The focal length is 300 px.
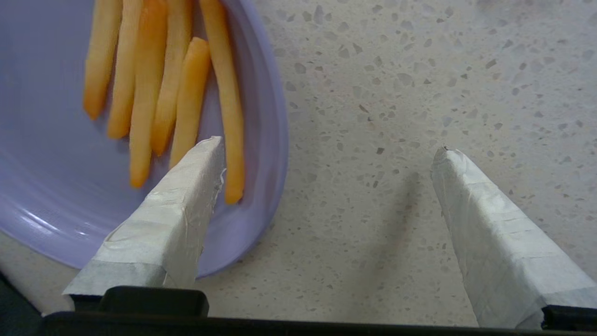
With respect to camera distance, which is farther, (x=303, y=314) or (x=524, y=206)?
(x=303, y=314)

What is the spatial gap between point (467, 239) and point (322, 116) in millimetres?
74

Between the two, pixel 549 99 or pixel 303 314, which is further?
pixel 303 314

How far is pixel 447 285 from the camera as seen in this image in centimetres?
17.4

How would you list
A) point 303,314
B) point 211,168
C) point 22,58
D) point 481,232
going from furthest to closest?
point 303,314 → point 22,58 → point 211,168 → point 481,232

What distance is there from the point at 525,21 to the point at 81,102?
0.647 feet

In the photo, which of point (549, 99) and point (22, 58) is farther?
point (22, 58)

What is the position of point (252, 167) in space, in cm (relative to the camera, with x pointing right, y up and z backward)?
(-2.2, 0.1, -14.3)

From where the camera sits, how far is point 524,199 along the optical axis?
135 millimetres

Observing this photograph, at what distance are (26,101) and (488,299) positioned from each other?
0.220 metres

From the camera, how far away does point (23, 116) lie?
16.1cm

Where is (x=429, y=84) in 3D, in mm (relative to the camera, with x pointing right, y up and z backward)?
(52, 34, -118)

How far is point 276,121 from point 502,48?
8.8 cm

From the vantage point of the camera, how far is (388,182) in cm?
14.4

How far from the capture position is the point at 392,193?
148 millimetres

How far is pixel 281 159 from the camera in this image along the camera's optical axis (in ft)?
0.413

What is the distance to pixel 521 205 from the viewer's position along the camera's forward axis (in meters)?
0.136

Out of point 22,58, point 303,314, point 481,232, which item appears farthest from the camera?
point 303,314

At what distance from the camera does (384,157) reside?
137mm

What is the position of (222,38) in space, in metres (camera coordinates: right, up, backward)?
(-0.030, 0.052, -0.118)

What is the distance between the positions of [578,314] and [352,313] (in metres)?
0.160

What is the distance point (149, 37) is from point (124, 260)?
0.092m

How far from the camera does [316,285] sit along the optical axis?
198mm
